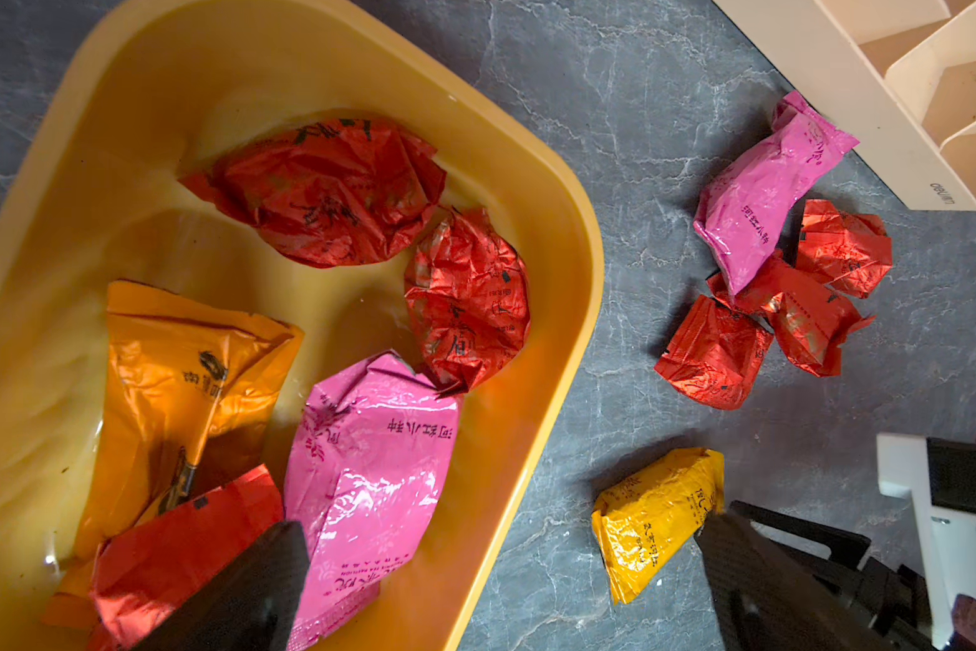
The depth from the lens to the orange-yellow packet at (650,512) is 24.6 cm.
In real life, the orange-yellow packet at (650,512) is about 9.7 cm long.
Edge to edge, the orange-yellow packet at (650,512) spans 5.0 cm.
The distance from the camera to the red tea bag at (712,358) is 24.6 cm.
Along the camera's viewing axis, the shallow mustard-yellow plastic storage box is 12.7 cm out.
